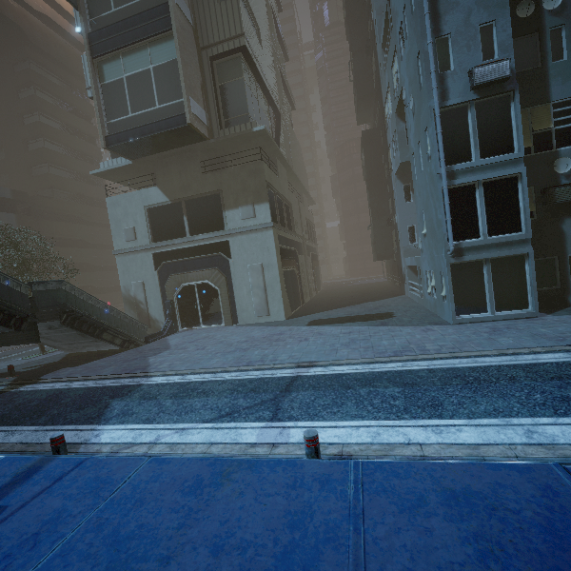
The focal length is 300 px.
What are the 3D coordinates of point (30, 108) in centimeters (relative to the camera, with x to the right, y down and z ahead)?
(-2979, -2060, 3555)

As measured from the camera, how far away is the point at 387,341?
11.3 meters

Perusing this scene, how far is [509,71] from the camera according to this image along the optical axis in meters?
11.2

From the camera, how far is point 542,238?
42.3 feet

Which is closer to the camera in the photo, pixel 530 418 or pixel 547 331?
pixel 530 418

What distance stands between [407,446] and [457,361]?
14.9 ft

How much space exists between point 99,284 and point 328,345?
3817 cm

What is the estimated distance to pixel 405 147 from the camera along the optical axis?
1930cm

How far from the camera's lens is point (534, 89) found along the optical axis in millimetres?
12606

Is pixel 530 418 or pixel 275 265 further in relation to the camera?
pixel 275 265

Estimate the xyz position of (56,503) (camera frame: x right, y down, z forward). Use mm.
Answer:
(-1284, 1225, 1669)

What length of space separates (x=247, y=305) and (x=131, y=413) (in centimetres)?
1252

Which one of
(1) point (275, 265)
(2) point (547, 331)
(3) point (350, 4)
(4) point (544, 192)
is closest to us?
(2) point (547, 331)

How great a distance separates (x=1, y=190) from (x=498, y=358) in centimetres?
4076

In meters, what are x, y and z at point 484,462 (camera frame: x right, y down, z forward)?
(1.02, 0.91, 1.56)

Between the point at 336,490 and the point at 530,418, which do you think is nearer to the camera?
the point at 336,490

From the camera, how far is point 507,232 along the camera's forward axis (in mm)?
11973

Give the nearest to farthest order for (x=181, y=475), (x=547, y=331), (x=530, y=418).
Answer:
(x=181, y=475), (x=530, y=418), (x=547, y=331)

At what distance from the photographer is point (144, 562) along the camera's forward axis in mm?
1231

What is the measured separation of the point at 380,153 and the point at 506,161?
17.9 metres

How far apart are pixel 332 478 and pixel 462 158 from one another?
45.5 feet

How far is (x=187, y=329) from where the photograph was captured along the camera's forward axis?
21250 mm

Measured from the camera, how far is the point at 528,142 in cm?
1281
